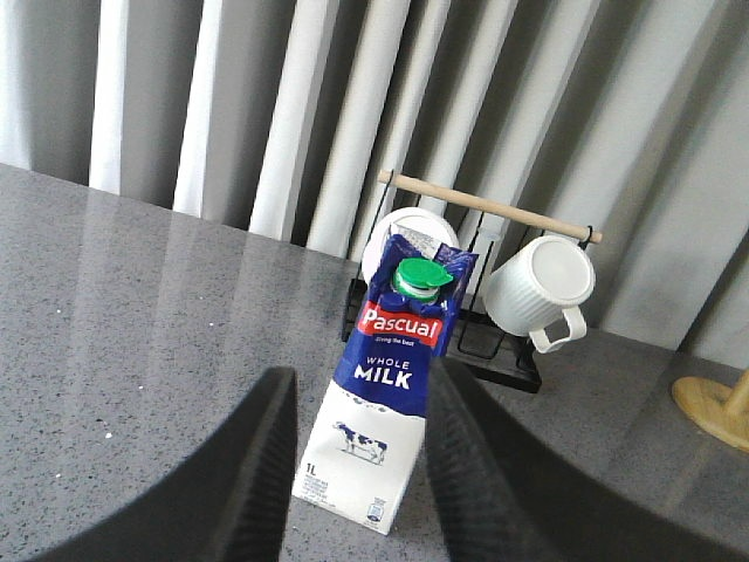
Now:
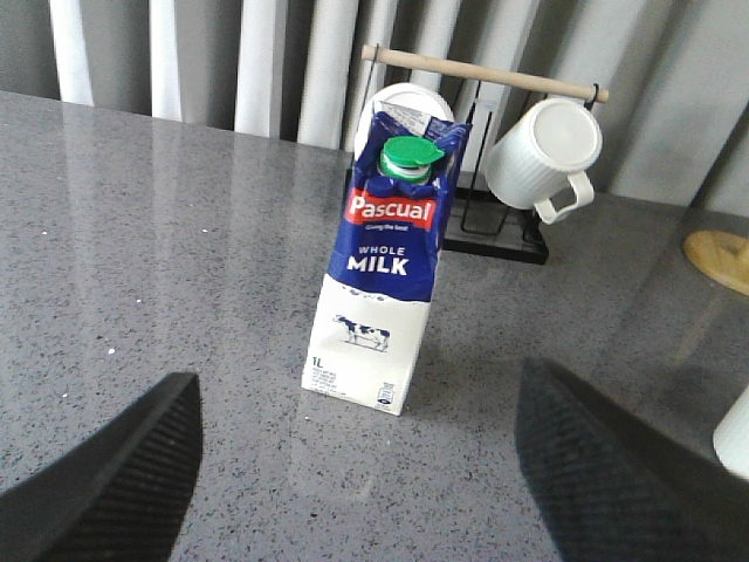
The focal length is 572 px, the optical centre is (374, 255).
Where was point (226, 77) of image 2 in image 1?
[248, 182]
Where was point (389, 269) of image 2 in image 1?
[392, 382]
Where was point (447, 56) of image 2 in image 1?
[454, 185]
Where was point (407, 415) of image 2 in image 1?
[395, 535]
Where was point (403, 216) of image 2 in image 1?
[410, 331]
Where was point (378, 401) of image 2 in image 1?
[367, 517]
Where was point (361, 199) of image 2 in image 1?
[373, 312]
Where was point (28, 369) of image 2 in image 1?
[26, 444]
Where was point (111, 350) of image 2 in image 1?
[109, 434]
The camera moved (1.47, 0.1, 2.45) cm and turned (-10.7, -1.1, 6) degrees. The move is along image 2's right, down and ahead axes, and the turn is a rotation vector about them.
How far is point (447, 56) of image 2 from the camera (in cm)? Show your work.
In image 1: (454, 185)
Lens distortion: small
With the camera's turn undone = (454, 185) rotated by (10.7, 1.1, -6) degrees = (455, 63)
Shift in x = 455 − 447 = 8 px, too small to triangulate
Depth ≈ 71.8 cm
